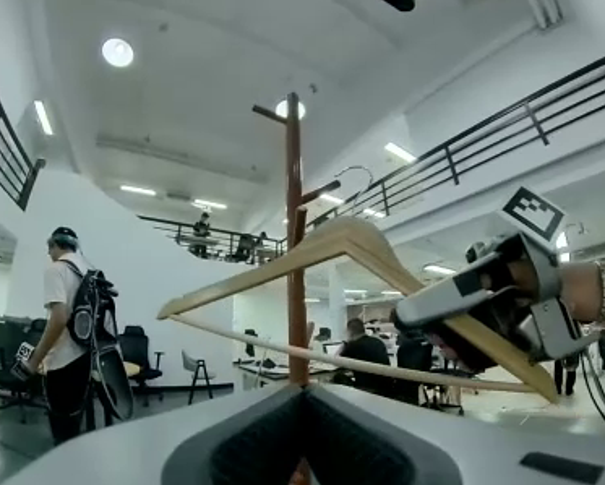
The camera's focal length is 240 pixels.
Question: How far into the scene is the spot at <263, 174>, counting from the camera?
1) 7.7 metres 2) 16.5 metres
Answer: 1

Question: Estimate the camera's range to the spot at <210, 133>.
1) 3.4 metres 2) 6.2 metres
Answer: 2

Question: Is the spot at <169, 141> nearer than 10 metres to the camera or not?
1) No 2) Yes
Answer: 2

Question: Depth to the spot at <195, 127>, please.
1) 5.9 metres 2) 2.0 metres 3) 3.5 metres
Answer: 1

